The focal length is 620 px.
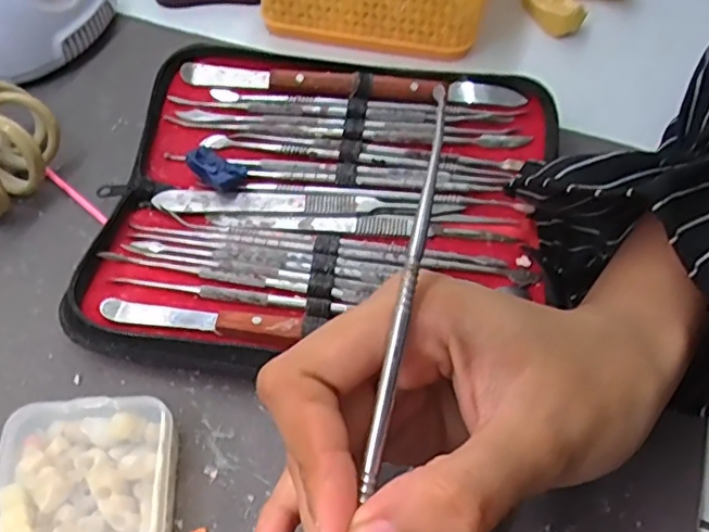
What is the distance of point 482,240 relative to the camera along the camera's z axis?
10.83 inches

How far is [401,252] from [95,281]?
0.419ft

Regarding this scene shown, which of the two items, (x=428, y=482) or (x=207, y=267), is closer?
(x=428, y=482)

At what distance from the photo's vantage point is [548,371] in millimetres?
161

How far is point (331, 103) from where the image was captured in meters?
0.307

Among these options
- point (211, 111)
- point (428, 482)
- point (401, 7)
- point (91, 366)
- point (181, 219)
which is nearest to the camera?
point (428, 482)

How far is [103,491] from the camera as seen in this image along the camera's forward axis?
0.200 metres

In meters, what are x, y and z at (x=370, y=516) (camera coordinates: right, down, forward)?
(0.004, 0.056, 0.135)

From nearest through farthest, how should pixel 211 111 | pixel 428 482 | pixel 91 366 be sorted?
pixel 428 482
pixel 91 366
pixel 211 111

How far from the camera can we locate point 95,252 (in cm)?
25.7

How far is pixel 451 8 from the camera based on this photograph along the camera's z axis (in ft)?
1.117

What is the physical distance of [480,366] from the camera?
162 mm

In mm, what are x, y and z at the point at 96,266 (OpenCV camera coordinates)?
(-107, 0, 255)

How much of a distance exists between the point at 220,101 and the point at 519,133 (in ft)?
0.481

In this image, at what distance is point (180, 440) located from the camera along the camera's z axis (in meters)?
0.223

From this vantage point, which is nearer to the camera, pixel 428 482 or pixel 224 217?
pixel 428 482

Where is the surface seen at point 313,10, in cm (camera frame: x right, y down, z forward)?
(-2.4, -14.5, 36.0)

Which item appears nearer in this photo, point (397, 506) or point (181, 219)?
point (397, 506)

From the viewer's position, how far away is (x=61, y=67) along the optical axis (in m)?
0.350

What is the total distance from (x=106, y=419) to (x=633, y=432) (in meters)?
0.170

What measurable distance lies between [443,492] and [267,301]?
0.135 metres

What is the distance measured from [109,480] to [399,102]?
0.693 ft
